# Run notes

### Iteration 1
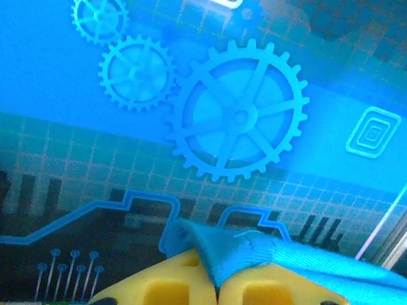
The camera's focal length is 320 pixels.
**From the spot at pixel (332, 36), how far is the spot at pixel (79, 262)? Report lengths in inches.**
26 inches.


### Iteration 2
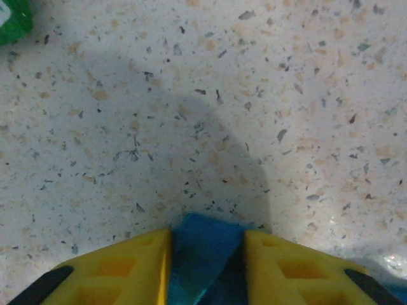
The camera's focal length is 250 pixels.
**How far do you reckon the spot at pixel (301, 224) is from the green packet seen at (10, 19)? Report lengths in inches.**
5 inches.


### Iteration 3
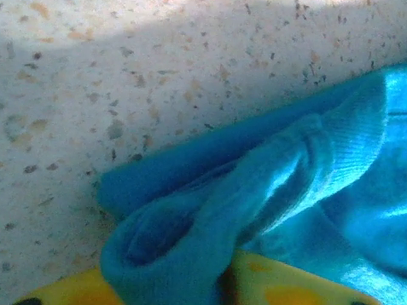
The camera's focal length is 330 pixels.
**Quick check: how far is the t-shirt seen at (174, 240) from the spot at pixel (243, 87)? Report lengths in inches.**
2 inches.

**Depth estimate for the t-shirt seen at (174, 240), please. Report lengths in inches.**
3 inches.

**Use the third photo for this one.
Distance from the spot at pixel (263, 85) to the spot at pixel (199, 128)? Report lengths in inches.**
1 inch.

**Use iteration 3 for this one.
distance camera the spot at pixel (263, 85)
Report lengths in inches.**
4 inches.

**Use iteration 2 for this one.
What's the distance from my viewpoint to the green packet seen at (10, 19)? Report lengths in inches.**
3 inches.

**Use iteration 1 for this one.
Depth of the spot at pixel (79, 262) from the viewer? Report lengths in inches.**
27 inches.

